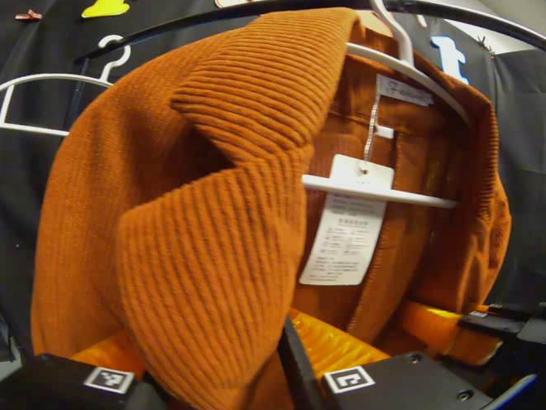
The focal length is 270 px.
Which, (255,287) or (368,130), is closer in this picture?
(255,287)

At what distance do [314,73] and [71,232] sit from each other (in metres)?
0.129

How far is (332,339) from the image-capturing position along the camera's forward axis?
96 mm

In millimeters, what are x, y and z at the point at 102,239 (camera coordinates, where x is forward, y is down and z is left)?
(99, 19, 75)

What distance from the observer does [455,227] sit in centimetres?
16.2

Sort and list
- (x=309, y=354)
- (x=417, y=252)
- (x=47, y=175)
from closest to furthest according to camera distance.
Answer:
(x=309, y=354)
(x=417, y=252)
(x=47, y=175)

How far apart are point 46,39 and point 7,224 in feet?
2.582

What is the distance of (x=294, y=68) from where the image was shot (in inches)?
3.15

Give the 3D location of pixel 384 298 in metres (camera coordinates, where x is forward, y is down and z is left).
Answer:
(0.173, 0.079, -0.085)

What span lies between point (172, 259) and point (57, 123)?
82.4 cm

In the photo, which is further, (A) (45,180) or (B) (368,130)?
(A) (45,180)

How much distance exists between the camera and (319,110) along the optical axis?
8.3cm

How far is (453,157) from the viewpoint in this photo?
170 millimetres

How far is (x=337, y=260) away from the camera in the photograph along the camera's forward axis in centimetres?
16.1

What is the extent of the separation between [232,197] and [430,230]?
171 mm

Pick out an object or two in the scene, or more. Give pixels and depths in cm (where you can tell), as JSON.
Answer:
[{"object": "empty white hanger", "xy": [32, 103]}, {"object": "black rail", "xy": [231, 10], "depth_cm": 18.8}, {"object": "paper tag", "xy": [345, 238], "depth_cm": 15.9}, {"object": "orange corduroy jacket", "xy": [198, 217], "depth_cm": 7.2}]

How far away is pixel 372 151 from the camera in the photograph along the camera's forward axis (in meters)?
0.154

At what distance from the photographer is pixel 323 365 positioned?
0.076 metres
